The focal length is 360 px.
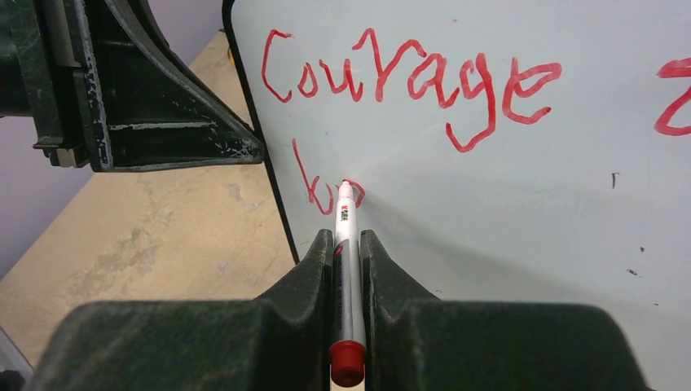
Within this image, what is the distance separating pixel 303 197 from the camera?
23.7cm

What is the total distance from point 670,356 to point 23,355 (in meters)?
0.572

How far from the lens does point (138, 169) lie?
0.618ft

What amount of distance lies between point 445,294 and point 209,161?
0.165m

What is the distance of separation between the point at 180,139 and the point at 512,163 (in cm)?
17.1

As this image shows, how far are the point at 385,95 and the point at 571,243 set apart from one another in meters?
0.110

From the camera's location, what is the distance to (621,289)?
0.533 feet

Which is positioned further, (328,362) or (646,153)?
(646,153)

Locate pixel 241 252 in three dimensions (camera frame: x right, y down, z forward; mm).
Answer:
(-113, 53, 361)

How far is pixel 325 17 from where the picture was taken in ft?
0.527

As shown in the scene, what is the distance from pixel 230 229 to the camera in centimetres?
38.3

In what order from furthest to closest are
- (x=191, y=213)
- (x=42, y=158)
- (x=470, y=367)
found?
(x=42, y=158)
(x=191, y=213)
(x=470, y=367)

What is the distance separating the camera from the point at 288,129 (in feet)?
0.686

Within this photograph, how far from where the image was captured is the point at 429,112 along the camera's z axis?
161 mm

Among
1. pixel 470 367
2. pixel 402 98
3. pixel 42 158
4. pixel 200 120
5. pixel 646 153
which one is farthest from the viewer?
pixel 42 158

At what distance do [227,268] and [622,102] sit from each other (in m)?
0.337

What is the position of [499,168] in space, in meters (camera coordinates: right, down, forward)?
(0.066, -0.015, 0.159)

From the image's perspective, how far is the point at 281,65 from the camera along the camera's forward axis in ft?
0.613

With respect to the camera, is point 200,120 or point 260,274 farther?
point 260,274

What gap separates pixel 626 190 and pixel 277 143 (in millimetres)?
178

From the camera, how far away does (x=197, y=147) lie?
0.656ft

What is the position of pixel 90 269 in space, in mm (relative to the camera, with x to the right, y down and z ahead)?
(-320, 84, 428)

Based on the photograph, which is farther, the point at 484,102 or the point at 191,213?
the point at 191,213
